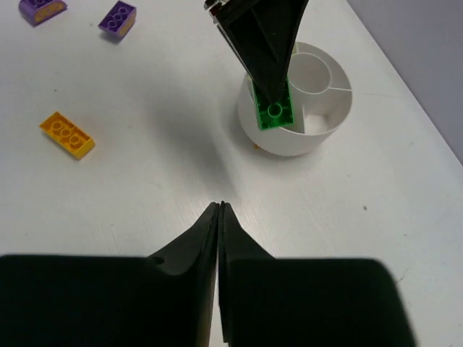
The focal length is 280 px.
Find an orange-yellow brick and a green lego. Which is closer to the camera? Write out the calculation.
Orange-yellow brick: pixel (58, 126), depth ≈ 38.4 cm
Green lego: pixel (272, 115), depth ≈ 25.2 cm
Compare the depths: 25.2 < 38.4
Closer to the camera: green lego
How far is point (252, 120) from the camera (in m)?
0.381
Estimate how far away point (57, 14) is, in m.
0.459
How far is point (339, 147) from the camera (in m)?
0.466
